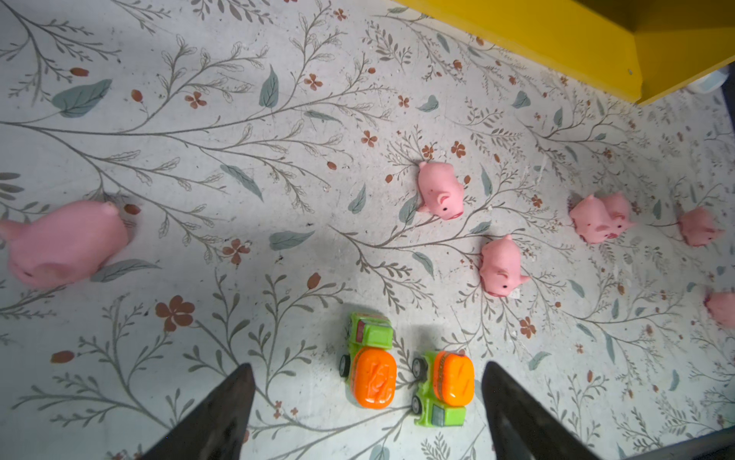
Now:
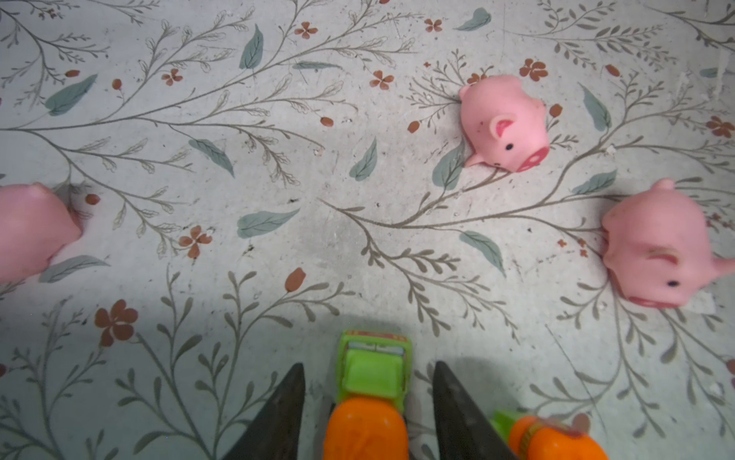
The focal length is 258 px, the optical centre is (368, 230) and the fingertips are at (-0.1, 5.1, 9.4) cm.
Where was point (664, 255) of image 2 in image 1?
[503, 274]
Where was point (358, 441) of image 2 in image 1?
[376, 368]
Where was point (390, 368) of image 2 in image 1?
[384, 332]
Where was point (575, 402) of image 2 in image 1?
[460, 344]
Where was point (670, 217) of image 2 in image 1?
[508, 254]
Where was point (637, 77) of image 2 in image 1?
[507, 164]
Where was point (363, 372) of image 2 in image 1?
[376, 335]
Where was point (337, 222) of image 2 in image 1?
[340, 242]
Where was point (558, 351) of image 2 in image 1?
[455, 319]
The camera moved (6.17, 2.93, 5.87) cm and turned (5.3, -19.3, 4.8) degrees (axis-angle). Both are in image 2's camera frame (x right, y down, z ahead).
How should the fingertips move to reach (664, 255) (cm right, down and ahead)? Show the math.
In image 1: (503, 274)
Lens distortion: small, but non-square pixels can throw off triangulation
Depth by eye ≈ 9.9 cm
Right of the camera = (x − centre x) × depth ÷ focal length = (664 − 368) × 9.9 ÷ 258 = 11.4 cm
Down from the camera = (y − centre y) × depth ÷ focal length = (255 − 230) × 9.9 ÷ 258 = 1.0 cm
From the fingertips = (right, down, depth) − fingertips = (11.4, 1.0, 9.9) − (-0.1, 5.1, 9.4) = (11.5, -4.1, 0.5) cm
Would the fingertips close on that exact spot? no
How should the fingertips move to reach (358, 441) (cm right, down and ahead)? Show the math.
In image 1: (376, 368)
Lens distortion: small
With the camera's turn undone = (376, 368) rotated by (-5.3, 19.3, -4.8) degrees = (486, 408)
Disparity in x = 486 − 358 = 128 px
Pixels from centre = 486 − 368 = 118 px
Depth = (focal length × move right − pixels from centre × move ahead) ÷ disparity = (258 × 6.17 − 118 × 5.87) ÷ 128 = (1591.86 − 692.66) ÷ 128 = 899.2 ÷ 128 = 7.0 cm
Right of the camera ≈ -0.3 cm
Down from the camera ≈ 5.4 cm
From the fingertips = (right, down, depth) − fingertips = (-0.3, 5.4, 7.0) − (-0.1, 5.1, 9.4) = (-0.2, 0.3, -2.4) cm
Would the fingertips close on that exact spot? yes
